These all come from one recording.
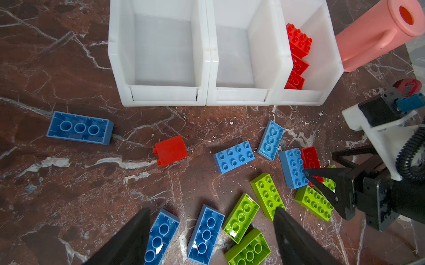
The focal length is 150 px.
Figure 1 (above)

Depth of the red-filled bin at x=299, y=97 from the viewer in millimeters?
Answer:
276 mm
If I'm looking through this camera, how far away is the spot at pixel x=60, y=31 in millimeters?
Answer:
233 mm
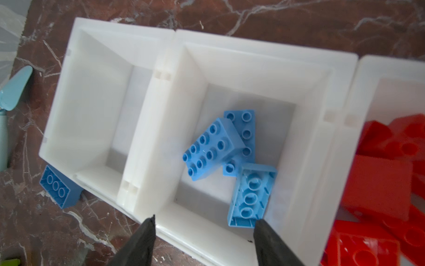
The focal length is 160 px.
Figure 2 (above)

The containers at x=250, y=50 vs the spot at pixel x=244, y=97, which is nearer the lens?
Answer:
the containers at x=250, y=50
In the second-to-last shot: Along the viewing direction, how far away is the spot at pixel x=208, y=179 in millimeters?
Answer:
248 mm
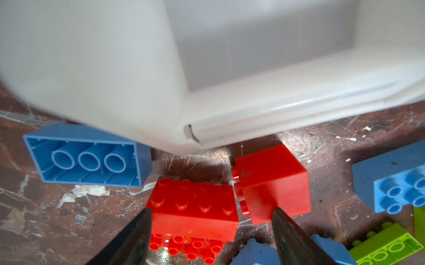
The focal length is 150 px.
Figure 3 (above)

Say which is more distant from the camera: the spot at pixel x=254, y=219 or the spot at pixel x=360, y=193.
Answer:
the spot at pixel x=360, y=193
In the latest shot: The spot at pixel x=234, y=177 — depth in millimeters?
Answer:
109 mm
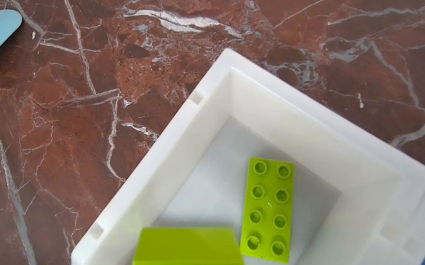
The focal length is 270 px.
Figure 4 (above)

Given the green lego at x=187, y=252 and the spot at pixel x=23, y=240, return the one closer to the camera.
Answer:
the green lego at x=187, y=252
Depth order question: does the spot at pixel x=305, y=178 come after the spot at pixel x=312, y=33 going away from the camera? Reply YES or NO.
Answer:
NO
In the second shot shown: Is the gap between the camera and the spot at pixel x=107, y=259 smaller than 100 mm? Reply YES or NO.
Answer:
NO
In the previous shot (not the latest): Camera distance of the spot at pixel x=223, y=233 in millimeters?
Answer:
103 mm
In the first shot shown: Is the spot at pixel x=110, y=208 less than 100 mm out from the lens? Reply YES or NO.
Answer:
NO
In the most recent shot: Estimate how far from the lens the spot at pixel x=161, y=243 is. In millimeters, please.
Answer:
84 mm
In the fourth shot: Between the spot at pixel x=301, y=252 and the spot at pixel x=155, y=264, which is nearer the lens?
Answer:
the spot at pixel x=155, y=264
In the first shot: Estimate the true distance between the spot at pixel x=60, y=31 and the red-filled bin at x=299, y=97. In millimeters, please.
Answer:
411 mm
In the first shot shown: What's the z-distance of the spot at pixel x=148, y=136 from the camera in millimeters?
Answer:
237 mm
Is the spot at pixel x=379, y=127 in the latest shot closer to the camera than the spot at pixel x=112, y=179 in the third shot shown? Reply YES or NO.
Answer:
NO
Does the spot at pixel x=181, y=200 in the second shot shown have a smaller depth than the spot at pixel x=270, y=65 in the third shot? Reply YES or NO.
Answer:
NO
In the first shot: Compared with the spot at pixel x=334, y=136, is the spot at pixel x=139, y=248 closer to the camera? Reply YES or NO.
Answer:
YES
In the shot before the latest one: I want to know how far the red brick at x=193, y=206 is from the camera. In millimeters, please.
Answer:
103 mm
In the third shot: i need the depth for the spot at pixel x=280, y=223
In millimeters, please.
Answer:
83 mm
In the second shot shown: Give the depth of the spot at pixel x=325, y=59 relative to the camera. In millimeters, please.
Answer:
98 mm
